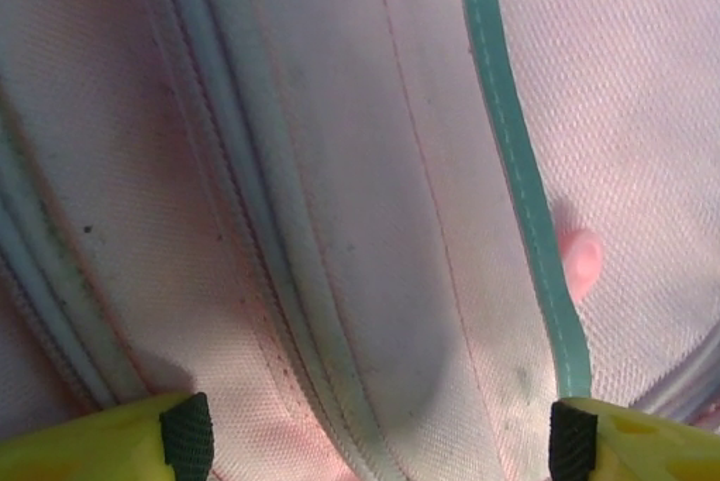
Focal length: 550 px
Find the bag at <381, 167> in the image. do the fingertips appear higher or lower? lower
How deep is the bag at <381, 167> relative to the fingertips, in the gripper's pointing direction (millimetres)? 16
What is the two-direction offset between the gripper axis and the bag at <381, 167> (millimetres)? right: 1, then up: 40
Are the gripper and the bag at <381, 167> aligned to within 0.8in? no
